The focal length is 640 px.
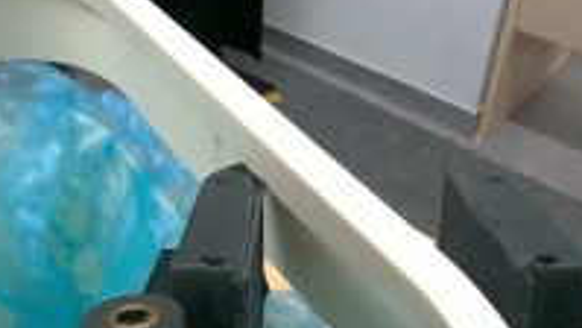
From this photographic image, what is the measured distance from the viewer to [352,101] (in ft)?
5.99

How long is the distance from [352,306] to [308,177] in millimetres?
21

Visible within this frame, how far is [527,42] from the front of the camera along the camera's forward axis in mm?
1641

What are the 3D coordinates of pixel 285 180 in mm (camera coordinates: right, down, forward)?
(-1, 3, 108)

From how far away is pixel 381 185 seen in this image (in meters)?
1.54

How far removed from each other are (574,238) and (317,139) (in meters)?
0.67

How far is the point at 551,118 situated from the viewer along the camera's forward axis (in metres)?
1.77

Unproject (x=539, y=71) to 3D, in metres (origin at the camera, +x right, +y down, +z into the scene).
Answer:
(0.724, -0.268, 1.839)

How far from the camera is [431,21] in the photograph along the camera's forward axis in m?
1.63

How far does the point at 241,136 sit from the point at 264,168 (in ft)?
0.04

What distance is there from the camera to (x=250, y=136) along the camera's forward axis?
0.390 feet

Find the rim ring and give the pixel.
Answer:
(369, 247)

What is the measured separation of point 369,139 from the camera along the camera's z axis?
5.521 feet

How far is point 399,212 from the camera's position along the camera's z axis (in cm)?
146.5
